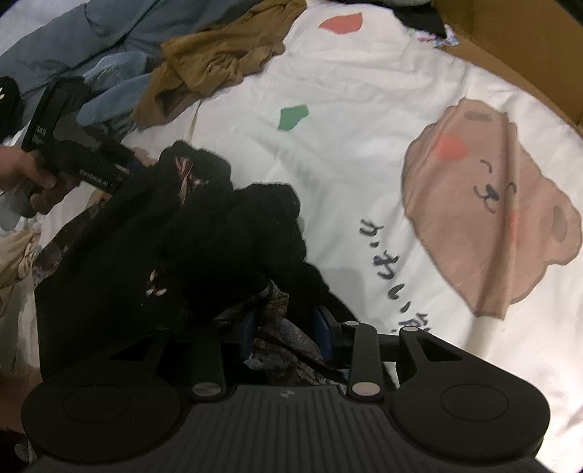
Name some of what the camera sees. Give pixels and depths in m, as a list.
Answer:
- white bedsheet [364,120]: 0.259 m
- brown bear [488,204]: 0.172 m

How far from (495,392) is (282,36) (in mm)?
555

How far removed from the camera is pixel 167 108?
0.396 metres

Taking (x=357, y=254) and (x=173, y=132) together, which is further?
(x=173, y=132)

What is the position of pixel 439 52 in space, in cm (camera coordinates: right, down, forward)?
(23.5, -30.9, 29.5)

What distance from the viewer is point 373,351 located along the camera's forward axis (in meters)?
0.075

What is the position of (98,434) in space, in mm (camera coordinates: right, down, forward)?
(-39, 38, 34)

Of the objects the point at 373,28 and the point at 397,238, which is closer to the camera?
the point at 397,238

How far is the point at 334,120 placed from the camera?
10.74 inches

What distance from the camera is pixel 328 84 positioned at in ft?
1.028

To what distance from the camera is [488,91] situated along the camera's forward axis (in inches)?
9.01

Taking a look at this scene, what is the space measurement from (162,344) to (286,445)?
0.162 feet

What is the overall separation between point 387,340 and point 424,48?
0.450 meters

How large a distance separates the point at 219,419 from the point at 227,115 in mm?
379

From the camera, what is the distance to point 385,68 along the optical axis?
0.976 feet

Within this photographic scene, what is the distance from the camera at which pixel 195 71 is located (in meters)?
0.363

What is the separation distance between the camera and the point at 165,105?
0.397 m

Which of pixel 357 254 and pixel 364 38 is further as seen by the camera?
pixel 364 38
